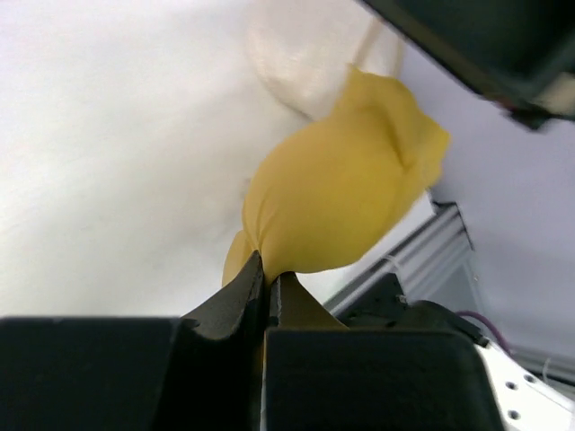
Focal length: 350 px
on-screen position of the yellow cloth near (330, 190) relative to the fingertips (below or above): above
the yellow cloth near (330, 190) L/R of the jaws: right
